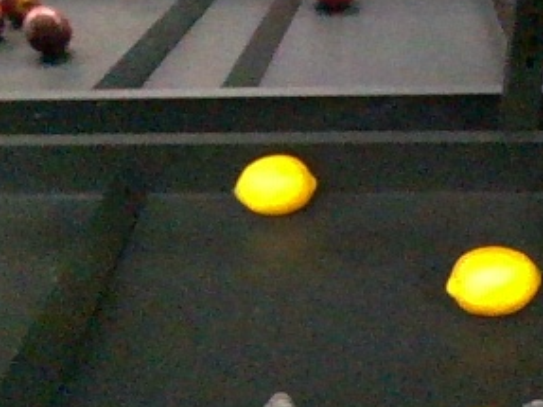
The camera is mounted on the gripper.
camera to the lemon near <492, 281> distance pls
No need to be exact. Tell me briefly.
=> 28 inches from the camera.
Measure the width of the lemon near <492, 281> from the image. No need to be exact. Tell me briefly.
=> Just about 3 inches.
